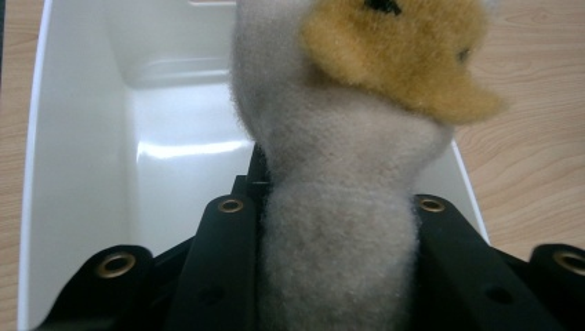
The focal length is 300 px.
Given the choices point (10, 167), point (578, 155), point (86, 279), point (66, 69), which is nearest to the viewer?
point (86, 279)

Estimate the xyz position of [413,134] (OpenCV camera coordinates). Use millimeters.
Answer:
(28, -7, 70)

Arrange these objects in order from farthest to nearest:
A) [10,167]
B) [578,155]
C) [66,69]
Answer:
[578,155] > [10,167] > [66,69]

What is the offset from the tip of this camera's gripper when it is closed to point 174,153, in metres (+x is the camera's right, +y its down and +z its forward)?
(-0.095, -0.005, 0.122)

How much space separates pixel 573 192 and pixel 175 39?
398 millimetres

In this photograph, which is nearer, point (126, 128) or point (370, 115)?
point (370, 115)

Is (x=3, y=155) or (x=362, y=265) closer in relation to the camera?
(x=362, y=265)

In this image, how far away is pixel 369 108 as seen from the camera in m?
0.07

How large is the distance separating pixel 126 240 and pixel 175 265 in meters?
0.16

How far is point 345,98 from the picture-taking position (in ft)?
0.23

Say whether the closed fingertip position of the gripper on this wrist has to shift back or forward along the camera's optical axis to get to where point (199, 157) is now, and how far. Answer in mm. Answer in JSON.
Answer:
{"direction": "forward", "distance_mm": 125}

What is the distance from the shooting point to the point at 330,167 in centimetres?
6.9

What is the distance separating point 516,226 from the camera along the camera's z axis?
0.889 feet

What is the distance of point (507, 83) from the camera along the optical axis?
12.93 inches

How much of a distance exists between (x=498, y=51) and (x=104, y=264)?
42.3 centimetres

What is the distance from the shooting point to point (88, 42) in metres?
0.18

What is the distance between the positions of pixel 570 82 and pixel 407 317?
1.428 ft

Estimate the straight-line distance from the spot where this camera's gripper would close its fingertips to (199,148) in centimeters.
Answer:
14.9

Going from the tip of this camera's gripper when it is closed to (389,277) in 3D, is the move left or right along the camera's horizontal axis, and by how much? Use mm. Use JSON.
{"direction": "right", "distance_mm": 16}

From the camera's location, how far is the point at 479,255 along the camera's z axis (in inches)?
2.41

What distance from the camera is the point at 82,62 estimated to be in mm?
171

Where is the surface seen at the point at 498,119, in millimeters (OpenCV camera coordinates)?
(214, -48, 308)

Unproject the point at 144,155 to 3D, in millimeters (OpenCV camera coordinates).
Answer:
(-112, -8, 224)

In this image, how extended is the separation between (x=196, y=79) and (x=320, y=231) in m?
0.22

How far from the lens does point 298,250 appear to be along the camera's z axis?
66mm

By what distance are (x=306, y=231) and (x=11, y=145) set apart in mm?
243

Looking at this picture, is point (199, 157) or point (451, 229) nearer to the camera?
point (451, 229)
